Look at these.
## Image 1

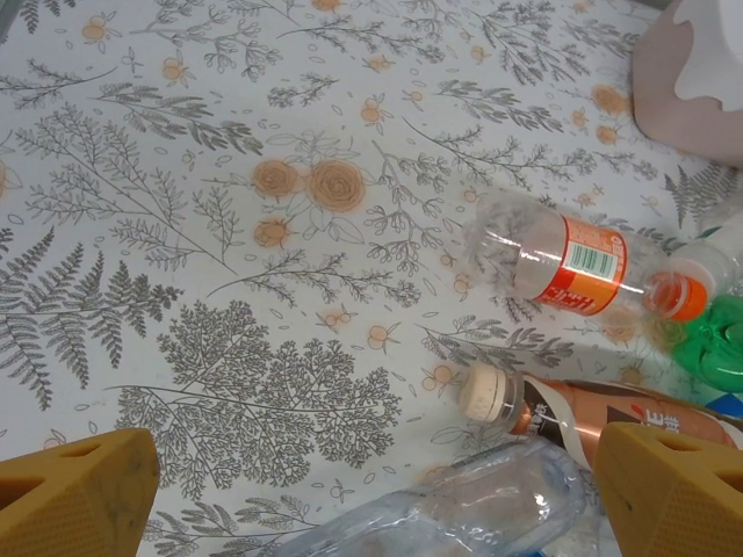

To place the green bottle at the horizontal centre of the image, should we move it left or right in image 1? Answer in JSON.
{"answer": "left"}

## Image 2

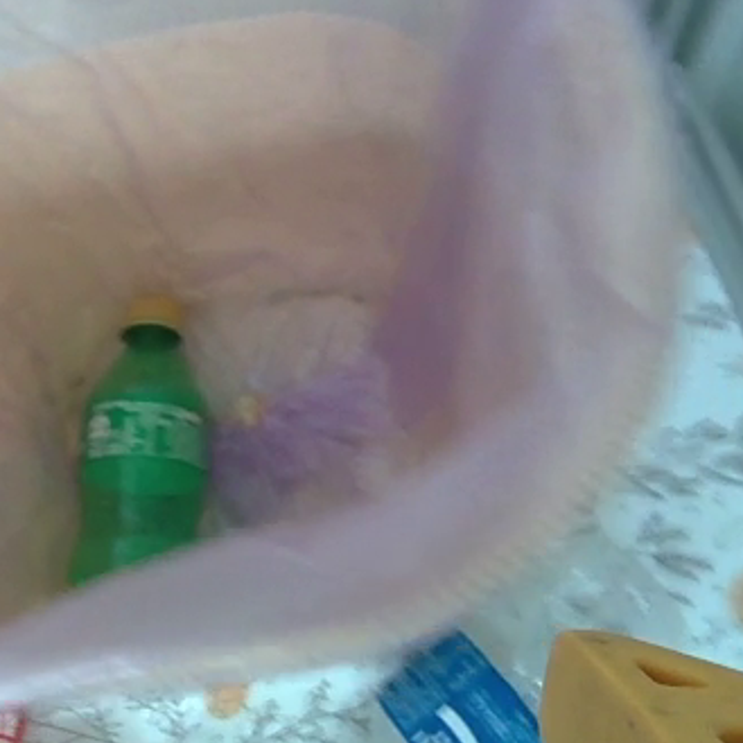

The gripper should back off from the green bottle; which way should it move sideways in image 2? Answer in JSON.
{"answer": "right"}

